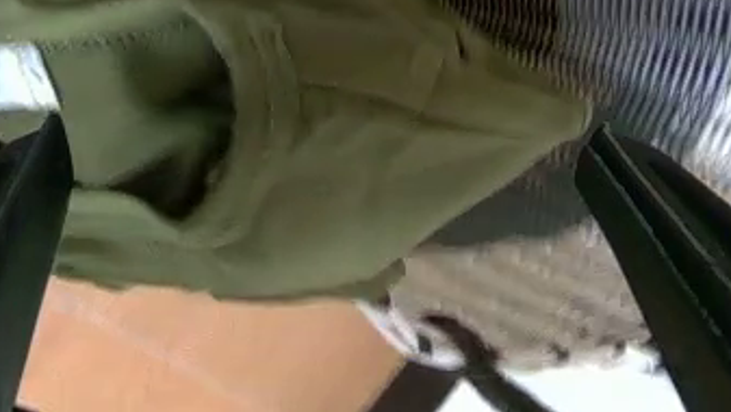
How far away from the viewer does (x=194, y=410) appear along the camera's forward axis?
785 millimetres

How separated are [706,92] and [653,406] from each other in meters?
0.37

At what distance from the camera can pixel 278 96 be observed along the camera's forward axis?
141 millimetres

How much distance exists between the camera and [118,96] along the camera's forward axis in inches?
6.19

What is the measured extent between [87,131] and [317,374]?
2.396 ft

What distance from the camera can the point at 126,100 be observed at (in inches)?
6.21

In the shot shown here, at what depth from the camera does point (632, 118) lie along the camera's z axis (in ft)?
1.86

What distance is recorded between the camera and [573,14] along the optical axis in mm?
590

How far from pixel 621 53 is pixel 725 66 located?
0.08 metres

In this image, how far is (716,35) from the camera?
0.51 meters

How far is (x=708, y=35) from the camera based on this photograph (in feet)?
1.70

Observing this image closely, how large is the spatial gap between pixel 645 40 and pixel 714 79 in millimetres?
58

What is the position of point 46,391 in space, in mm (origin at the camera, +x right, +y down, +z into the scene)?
(-326, 191, 695)

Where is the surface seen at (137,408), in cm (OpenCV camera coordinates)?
(-24.7, 22.0, 74.9)

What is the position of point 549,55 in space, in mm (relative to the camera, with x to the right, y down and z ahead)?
(154, -128, 618)

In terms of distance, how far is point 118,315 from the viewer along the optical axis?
696 mm

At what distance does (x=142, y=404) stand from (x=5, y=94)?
2.138 feet
